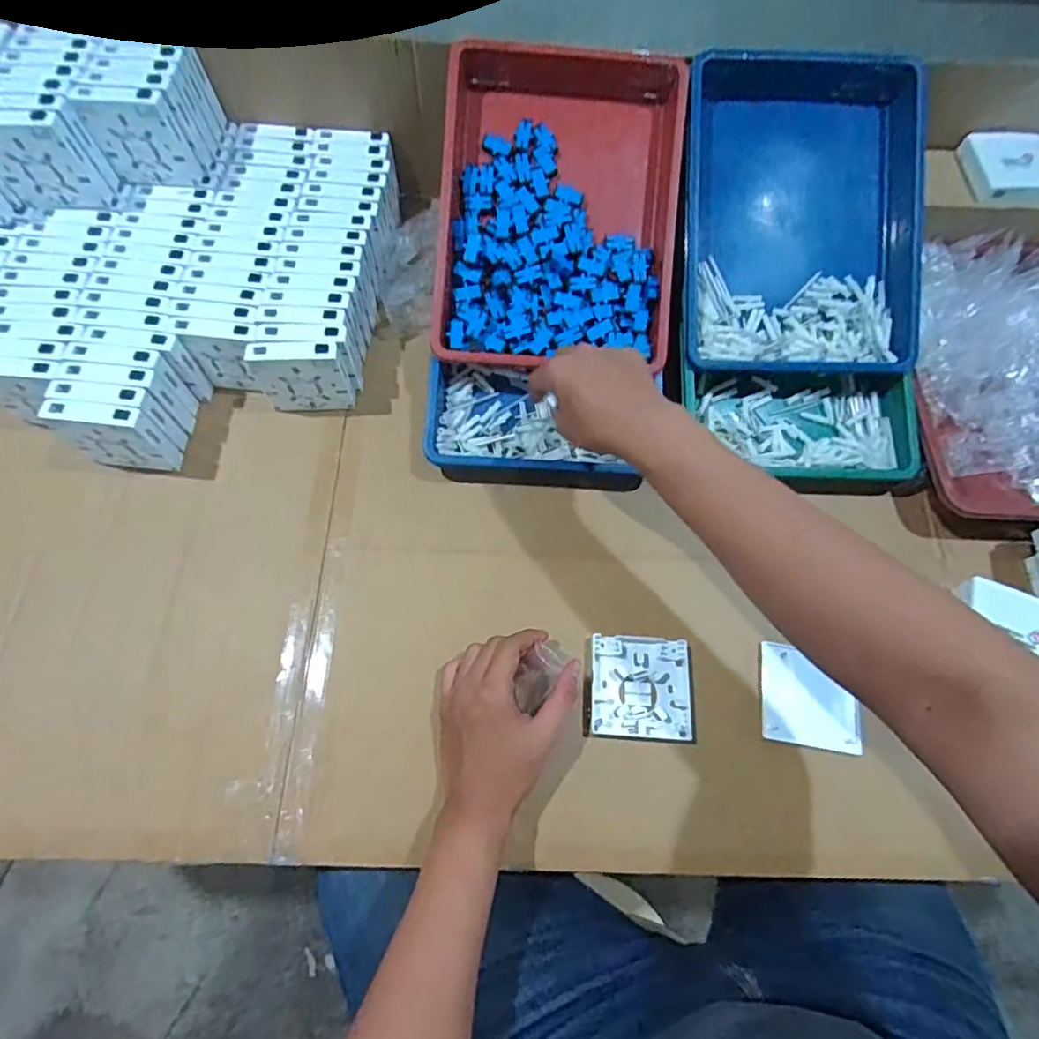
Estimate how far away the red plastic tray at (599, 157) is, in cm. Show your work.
Opposite edges: (531, 44), (531, 369)
Actual size ≈ 33.5 cm
Apparent size = 369 - 44 = 325 px
Focal length ≈ 570 px
Distance = focal length × actual size / apparent size = 570 × 33.5 / 325 = 58.8 cm
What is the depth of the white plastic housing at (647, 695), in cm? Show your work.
Opposite edges: (639, 636), (639, 741)
Actual size ≈ 9.5 cm
Apparent size = 741 - 636 = 105 px
Distance = focal length × actual size / apparent size = 570 × 9.5 / 105 = 51.6 cm
